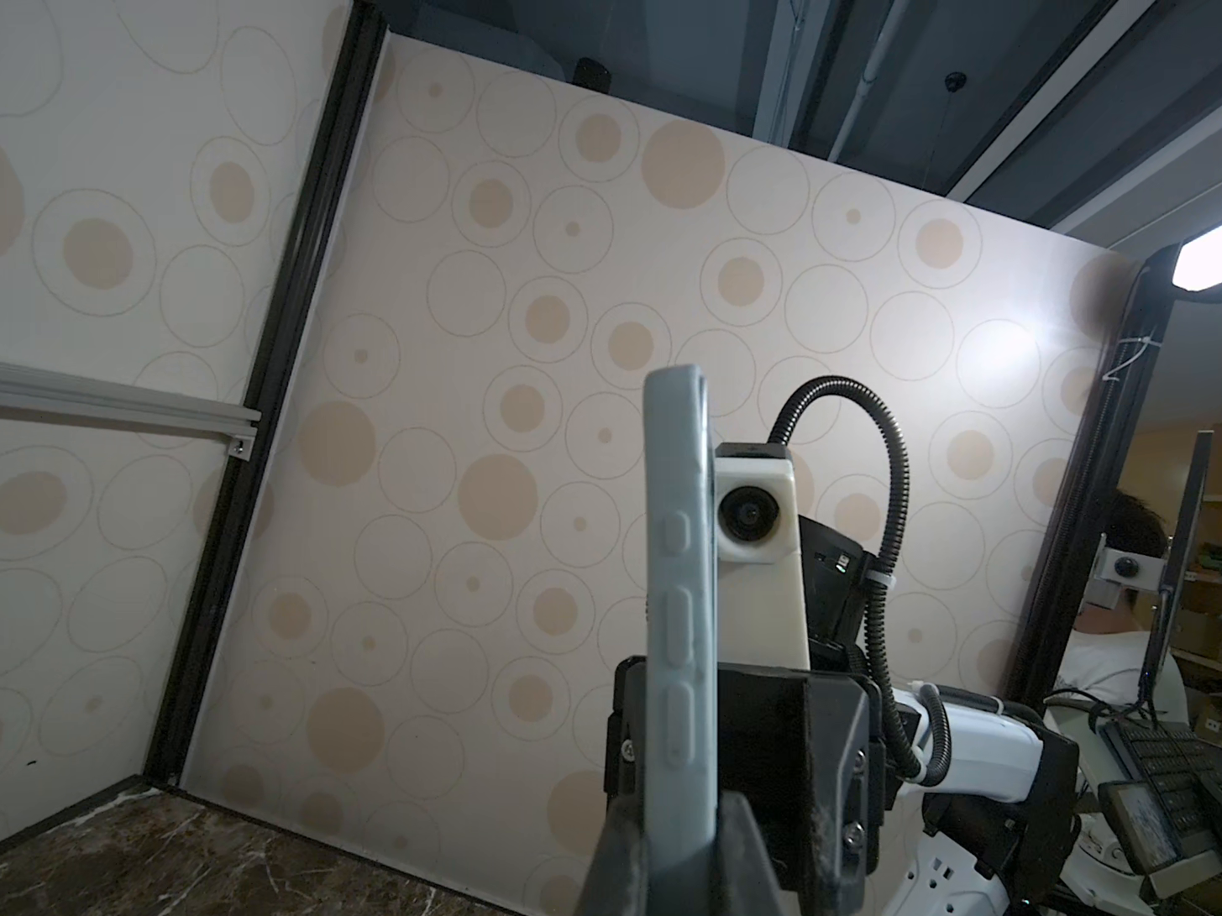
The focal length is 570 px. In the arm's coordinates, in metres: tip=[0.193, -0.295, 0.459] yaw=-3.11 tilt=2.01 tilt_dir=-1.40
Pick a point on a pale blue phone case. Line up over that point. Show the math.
Pale blue phone case: pixel (681, 567)
Spot straight below the gripper: below the picture
Offset right in the picture ≈ -0.010 m
Offset up in the picture ≈ -0.005 m, after correcting for the viewing angle (in raw pixels, the point is above the landing spot)
Picture right, in the arm's axes = (cos(yaw), sin(yaw)) = (cos(-3.11), sin(-3.11)) = (-1.000, -0.032)
Picture up, in the arm's axes = (-sin(yaw), cos(yaw)) = (0.032, -1.000)
Move = offset right × picture right + offset up × picture up = -0.010 × (-1.000, -0.032) + (-0.005) × (0.032, -1.000) = (0.010, 0.005) m
Target = tip + move = (0.193, -0.295) + (0.010, 0.005) = (0.203, -0.290) m
Length of the move = √(0.010² + 0.005²) = 0.011 m
Already lined up (within 0.02 m)? 0.011 < 0.02, so yes
